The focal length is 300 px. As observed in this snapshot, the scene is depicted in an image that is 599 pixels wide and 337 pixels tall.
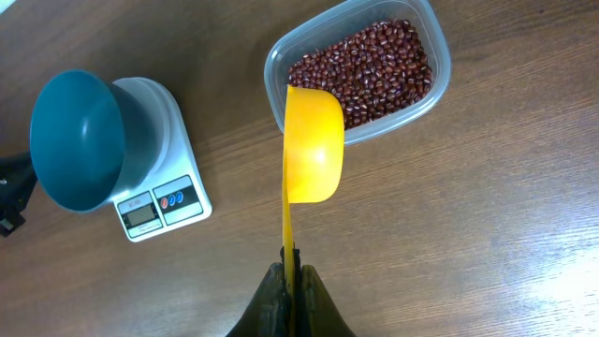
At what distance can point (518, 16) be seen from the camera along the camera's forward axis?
28.9cm

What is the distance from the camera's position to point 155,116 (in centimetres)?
39.7

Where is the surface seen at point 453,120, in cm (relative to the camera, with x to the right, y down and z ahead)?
(16.2, -4.9, 31.2)

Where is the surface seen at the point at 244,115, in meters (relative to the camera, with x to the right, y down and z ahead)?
(-0.068, -0.068, 0.395)

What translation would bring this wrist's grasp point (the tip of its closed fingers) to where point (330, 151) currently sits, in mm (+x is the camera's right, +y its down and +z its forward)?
(14, -42, 31)

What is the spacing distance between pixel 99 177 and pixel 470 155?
1.532 ft

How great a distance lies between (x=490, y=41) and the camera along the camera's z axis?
0.298 meters

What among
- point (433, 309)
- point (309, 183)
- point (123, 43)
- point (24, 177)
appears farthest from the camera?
point (123, 43)

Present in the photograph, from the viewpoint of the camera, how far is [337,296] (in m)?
0.359

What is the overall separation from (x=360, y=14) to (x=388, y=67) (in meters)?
0.056

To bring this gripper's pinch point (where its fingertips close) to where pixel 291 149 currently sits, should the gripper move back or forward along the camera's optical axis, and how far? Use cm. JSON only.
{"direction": "forward", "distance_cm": 2.8}

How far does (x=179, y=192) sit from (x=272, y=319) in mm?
381

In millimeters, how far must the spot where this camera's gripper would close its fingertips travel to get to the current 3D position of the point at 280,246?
296

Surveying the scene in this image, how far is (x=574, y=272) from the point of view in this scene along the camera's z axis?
281mm

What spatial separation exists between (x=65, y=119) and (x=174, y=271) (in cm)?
25.6

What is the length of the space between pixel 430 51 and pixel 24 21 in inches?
27.22

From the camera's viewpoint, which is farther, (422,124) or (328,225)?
(328,225)

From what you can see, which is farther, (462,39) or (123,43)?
(123,43)

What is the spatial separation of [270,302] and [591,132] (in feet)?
1.139

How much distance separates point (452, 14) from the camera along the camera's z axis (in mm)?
309

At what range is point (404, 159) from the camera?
329mm

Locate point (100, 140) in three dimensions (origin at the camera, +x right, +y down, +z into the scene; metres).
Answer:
(-0.279, -0.038, 0.429)

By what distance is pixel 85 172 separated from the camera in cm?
41.7

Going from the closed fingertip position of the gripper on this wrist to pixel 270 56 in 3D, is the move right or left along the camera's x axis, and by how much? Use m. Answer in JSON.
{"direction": "left", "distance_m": 0.025}

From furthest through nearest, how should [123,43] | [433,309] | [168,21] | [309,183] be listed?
[123,43]
[168,21]
[433,309]
[309,183]

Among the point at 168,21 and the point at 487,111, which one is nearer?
the point at 487,111

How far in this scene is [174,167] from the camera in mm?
407
